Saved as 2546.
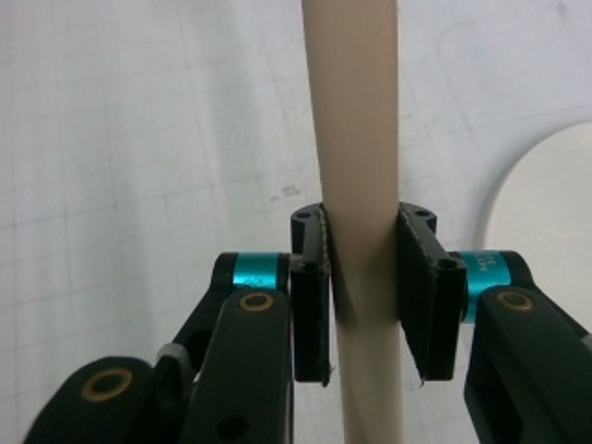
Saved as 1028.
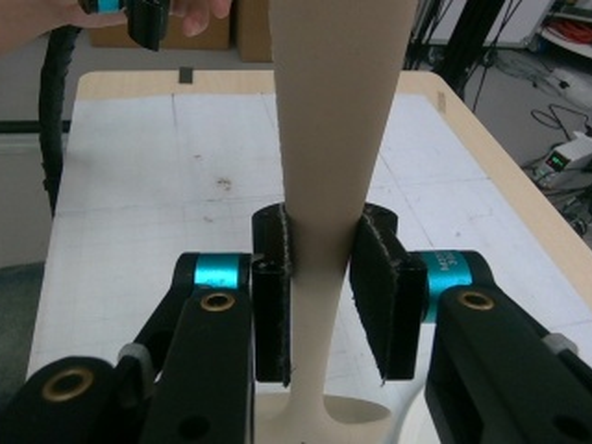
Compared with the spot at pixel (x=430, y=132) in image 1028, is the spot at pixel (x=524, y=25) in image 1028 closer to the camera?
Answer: no
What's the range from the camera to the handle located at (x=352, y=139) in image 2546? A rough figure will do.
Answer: 8 cm
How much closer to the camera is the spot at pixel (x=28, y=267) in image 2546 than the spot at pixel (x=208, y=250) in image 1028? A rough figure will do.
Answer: 19 cm
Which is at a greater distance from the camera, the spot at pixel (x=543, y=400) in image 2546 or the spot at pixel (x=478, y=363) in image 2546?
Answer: the spot at pixel (x=478, y=363) in image 2546
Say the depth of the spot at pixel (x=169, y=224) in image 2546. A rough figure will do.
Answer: 20 cm
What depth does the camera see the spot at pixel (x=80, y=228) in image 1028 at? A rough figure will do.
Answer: 37 cm
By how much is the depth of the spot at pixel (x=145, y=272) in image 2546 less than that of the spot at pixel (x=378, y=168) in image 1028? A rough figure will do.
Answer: 31 cm
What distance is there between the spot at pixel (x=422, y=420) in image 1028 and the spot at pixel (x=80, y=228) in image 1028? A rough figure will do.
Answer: 34 cm
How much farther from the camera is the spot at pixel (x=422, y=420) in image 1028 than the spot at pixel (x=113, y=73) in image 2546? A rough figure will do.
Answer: 7 cm
